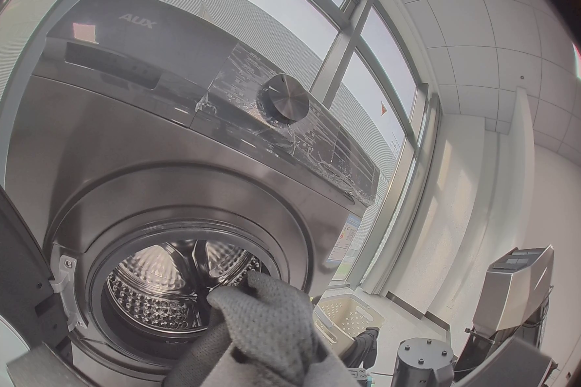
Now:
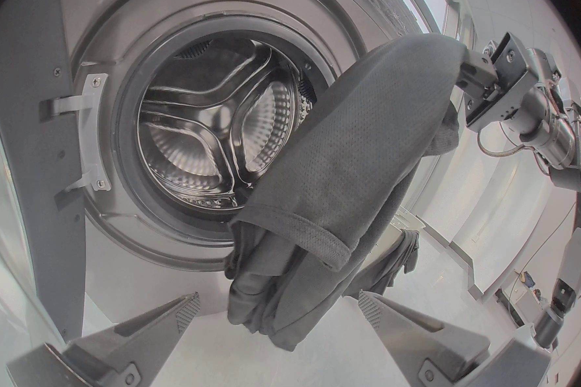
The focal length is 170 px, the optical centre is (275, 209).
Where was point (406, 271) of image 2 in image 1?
[365, 365]
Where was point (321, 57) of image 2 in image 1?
[258, 243]
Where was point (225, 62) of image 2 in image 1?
hidden
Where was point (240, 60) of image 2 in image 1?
hidden
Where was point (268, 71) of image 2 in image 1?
hidden
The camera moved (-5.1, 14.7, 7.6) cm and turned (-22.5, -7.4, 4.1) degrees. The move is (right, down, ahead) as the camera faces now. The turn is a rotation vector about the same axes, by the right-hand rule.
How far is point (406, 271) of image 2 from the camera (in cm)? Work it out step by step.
Match in image 1: (365, 365)
Lens distortion: too large to triangulate
Depth ≈ 55.4 cm
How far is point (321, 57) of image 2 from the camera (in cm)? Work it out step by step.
Match in image 1: (258, 243)
Lens distortion: too large to triangulate
Depth ≈ 16.6 cm
